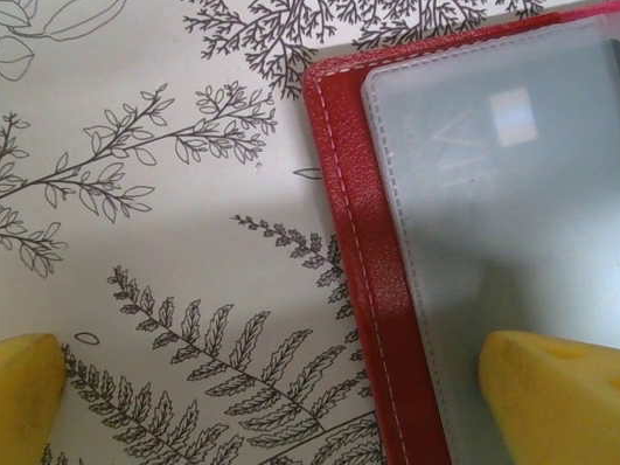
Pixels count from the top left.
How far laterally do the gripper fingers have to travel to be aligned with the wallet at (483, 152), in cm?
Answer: Looks like 4.1 cm to the right.
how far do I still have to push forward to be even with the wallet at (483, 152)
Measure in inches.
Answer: Looks like 0.7 in.
